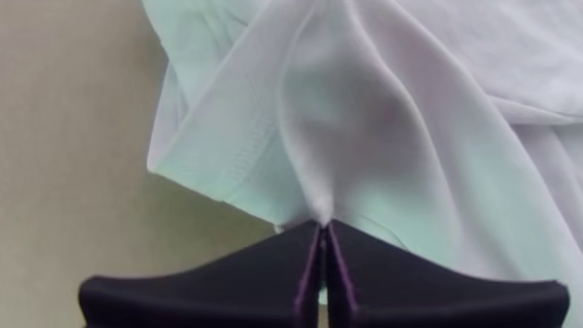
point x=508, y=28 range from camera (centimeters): 16.4
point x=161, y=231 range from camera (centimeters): 13.5
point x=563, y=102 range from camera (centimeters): 17.5
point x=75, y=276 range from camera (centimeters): 12.4
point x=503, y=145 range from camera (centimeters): 14.9
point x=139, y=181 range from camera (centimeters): 13.4
